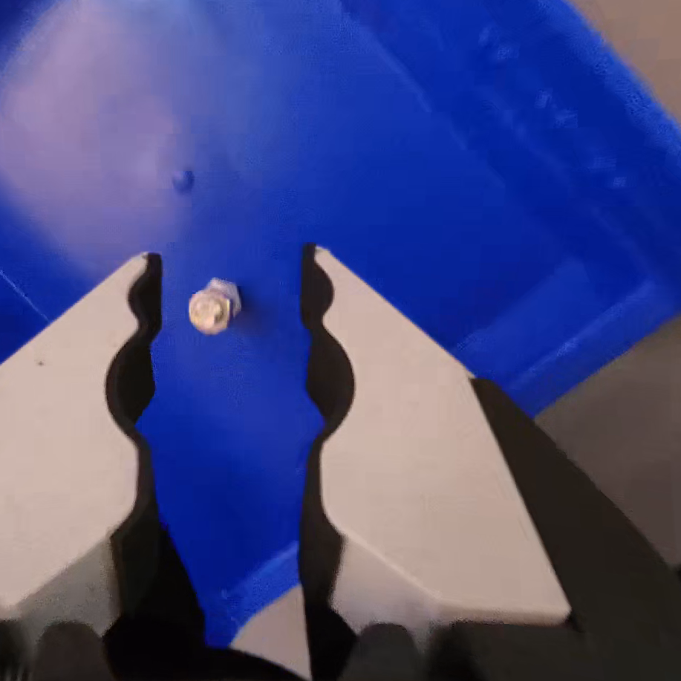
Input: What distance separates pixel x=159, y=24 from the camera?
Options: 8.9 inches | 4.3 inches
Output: 8.9 inches
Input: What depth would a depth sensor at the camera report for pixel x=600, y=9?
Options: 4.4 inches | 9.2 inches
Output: 9.2 inches
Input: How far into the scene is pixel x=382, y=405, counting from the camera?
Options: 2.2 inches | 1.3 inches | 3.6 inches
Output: 3.6 inches
